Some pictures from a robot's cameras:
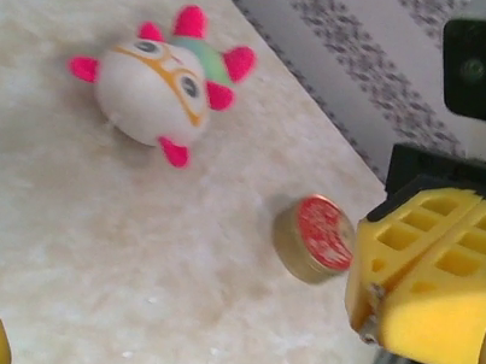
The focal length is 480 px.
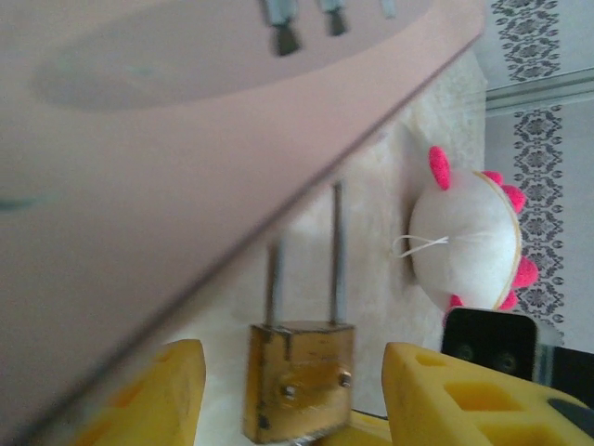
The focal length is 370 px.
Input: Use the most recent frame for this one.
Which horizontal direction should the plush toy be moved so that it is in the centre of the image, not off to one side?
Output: Left
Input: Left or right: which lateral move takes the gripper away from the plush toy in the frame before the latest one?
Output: Right
